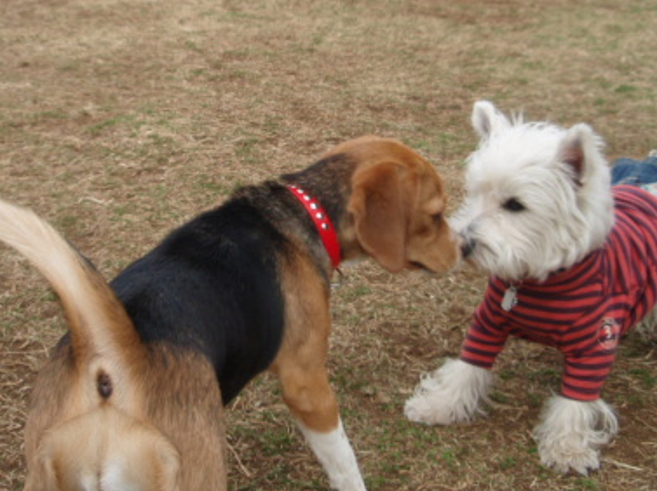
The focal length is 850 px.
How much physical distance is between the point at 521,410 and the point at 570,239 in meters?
0.69

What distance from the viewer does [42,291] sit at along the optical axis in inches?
130

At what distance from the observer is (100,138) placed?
4.57 meters

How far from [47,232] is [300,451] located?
1264 mm

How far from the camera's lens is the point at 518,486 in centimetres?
259

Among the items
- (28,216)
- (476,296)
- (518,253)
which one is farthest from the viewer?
(476,296)

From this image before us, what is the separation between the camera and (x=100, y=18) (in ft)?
22.2

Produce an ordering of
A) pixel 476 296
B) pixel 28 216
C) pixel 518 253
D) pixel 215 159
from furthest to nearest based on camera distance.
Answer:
pixel 215 159, pixel 476 296, pixel 518 253, pixel 28 216

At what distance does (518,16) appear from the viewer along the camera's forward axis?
7043mm

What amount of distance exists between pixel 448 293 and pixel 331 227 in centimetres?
117

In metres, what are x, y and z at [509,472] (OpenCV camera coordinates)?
(0.54, 0.68, 2.64)

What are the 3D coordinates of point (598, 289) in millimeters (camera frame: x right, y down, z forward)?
(810, 130, 2623)

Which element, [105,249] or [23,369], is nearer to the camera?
[23,369]

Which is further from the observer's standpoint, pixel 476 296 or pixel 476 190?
pixel 476 296

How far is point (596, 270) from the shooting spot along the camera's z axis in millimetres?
2642

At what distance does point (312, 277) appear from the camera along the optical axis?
235 cm

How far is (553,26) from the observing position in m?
6.79

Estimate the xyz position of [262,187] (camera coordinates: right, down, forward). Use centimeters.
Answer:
(-20, -17, 251)

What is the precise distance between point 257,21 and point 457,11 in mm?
1731

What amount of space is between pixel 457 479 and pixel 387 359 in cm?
62

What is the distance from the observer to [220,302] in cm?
203

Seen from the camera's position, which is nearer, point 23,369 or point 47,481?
point 47,481

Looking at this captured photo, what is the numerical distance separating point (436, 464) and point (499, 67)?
3845mm
